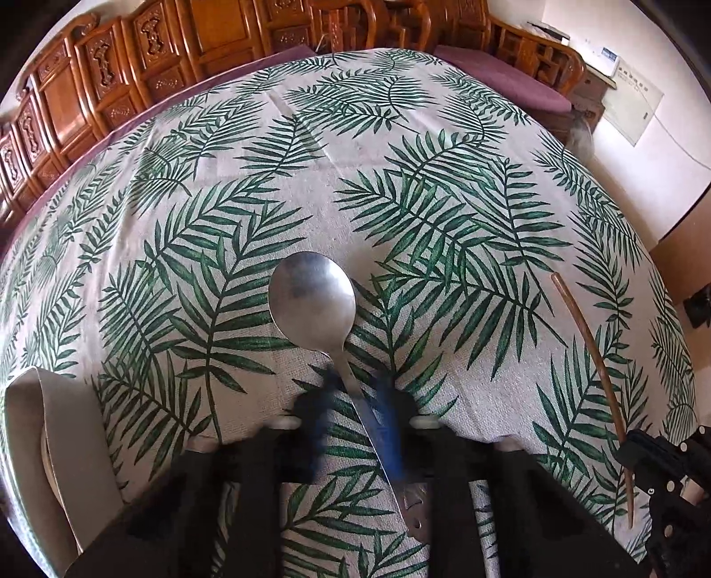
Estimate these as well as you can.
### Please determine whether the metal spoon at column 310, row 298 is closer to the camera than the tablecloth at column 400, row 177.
Yes

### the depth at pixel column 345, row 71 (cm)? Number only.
28.6

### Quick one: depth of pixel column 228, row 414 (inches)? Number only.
4.8

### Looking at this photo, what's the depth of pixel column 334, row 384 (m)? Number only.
0.128

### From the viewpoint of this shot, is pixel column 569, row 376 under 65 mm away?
No

